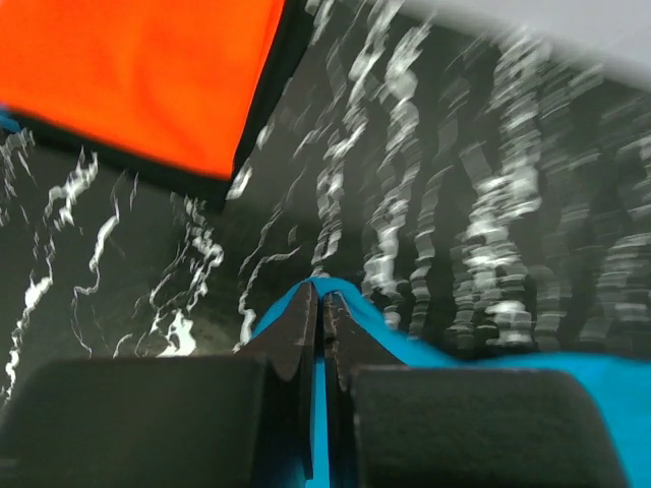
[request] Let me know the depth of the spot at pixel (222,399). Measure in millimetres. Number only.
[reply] 44
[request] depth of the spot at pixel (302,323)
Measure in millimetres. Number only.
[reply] 106
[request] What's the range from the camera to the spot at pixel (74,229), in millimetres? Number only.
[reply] 342
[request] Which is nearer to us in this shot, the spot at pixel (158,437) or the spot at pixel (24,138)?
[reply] spot at pixel (158,437)
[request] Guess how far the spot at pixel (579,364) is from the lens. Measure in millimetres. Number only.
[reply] 363
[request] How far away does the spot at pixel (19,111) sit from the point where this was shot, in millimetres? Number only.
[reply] 322
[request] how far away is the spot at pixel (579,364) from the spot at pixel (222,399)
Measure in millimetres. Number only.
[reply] 413
